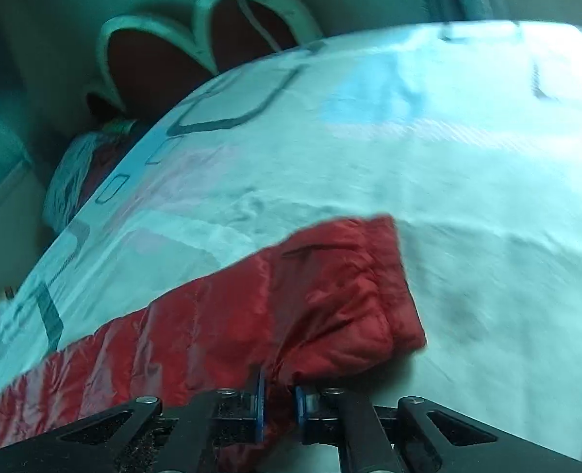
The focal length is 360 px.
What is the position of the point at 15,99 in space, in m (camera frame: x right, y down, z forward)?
(-1.261, -0.699, 1.266)

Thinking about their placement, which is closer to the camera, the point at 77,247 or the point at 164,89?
the point at 77,247

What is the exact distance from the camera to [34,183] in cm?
145.3

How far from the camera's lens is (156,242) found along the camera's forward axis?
0.325 m

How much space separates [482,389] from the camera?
12.4 cm

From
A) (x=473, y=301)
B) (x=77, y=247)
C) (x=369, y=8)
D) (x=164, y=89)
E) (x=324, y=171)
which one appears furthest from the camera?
(x=164, y=89)

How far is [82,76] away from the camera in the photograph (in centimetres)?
144.2

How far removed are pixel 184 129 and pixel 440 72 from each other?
0.373m

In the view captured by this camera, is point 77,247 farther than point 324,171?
Yes

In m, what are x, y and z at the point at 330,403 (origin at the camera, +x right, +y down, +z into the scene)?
(0.011, 0.044, 0.090)

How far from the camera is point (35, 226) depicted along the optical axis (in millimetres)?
1462

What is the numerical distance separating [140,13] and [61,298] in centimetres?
98.7

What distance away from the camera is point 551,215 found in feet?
0.536

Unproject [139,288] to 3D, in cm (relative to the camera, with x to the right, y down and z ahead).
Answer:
(-12.7, 4.1, 28.5)

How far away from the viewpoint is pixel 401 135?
0.879ft

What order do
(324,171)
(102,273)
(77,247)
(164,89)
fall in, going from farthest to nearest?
1. (164,89)
2. (77,247)
3. (102,273)
4. (324,171)

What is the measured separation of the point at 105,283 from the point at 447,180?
1.017 ft

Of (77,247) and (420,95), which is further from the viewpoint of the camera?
(77,247)

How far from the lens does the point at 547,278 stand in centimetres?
14.1

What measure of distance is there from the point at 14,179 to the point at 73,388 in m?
1.699

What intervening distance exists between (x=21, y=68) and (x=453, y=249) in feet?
6.377

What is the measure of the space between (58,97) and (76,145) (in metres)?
0.458

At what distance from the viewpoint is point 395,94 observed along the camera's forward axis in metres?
0.319
